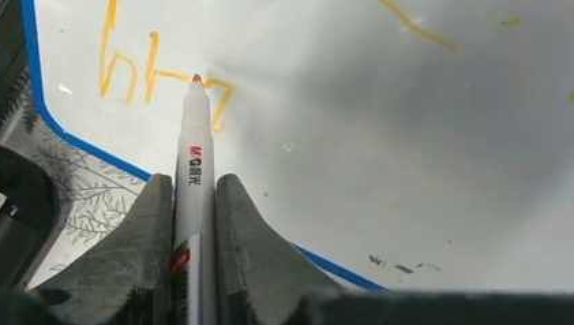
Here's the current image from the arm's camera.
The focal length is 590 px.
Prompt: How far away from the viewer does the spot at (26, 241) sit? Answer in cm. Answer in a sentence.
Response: The camera's distance to the spot at (26, 241) comes out to 26.2 cm.

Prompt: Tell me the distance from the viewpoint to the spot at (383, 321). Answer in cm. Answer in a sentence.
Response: The picture puts the spot at (383, 321) at a depth of 3.5 cm.

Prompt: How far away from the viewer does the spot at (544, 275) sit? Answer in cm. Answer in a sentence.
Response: The spot at (544, 275) is at a depth of 19.9 cm.

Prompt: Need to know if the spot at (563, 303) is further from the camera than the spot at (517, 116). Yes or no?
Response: no

